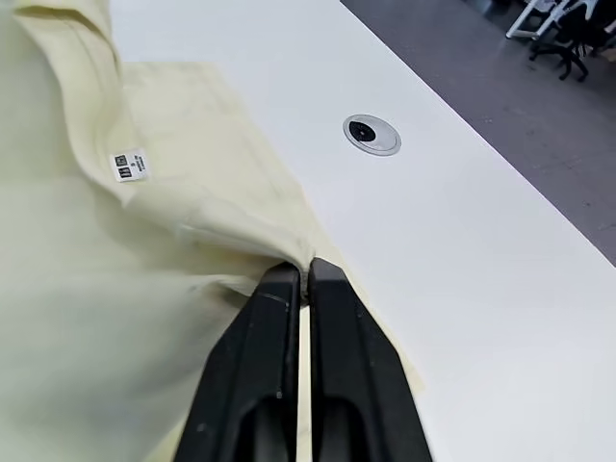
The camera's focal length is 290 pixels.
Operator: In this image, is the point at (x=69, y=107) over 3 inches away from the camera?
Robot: Yes.
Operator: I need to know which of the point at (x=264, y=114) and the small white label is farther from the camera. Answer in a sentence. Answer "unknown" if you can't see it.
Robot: Comparing the small white label and the point at (x=264, y=114), the more distant object is the point at (x=264, y=114).
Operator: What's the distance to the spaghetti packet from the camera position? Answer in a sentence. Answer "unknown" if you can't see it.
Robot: unknown
